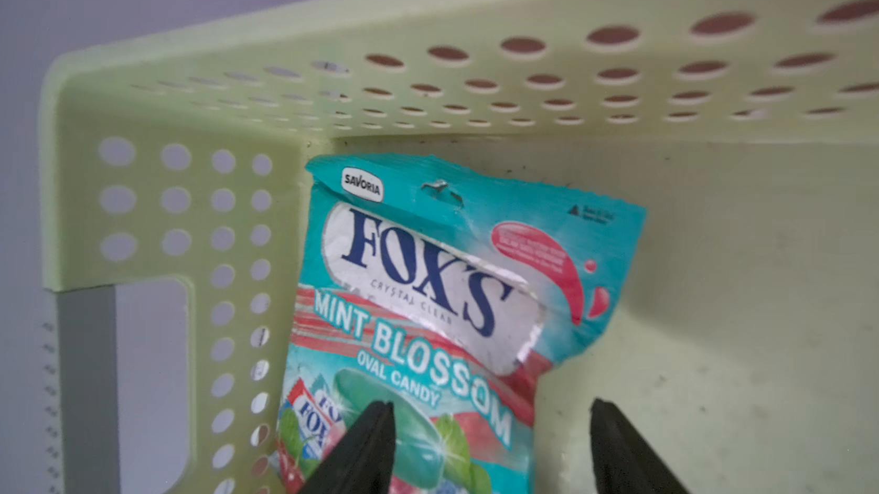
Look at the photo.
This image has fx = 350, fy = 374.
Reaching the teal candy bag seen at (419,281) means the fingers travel 2.3cm left, 0.9cm up and 3.5cm forward.
